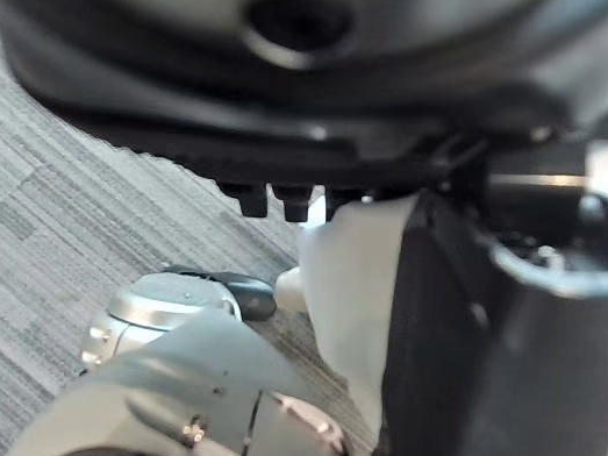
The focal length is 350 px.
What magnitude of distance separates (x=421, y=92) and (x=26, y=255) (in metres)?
0.747

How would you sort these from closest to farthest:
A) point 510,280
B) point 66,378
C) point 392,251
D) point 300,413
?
point 510,280, point 392,251, point 300,413, point 66,378

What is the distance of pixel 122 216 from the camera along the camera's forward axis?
0.615 m

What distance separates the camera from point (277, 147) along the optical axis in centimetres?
5.7

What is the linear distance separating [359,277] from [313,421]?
71 millimetres

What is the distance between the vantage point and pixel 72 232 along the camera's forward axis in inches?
24.12

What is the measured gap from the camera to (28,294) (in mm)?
608

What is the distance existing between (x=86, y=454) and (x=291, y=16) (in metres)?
0.107

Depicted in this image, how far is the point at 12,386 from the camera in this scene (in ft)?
1.975

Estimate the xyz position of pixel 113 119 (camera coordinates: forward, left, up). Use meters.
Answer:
(0.056, 0.030, 0.017)

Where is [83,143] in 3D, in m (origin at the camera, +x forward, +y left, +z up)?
(0.616, 0.377, 0.144)

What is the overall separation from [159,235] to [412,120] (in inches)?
24.60

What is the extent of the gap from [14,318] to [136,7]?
0.754 metres

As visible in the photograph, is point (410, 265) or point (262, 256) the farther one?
point (262, 256)

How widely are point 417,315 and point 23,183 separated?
0.751 meters

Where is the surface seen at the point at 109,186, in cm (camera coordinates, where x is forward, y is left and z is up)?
(61.6, 33.3, 7.1)

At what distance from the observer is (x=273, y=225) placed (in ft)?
2.037

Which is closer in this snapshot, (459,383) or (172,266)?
(459,383)

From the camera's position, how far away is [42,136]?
0.617 meters

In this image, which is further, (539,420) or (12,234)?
(12,234)

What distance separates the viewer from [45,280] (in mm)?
609

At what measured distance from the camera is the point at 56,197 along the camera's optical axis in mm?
614

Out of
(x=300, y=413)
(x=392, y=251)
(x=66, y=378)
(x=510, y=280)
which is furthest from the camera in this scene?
(x=66, y=378)
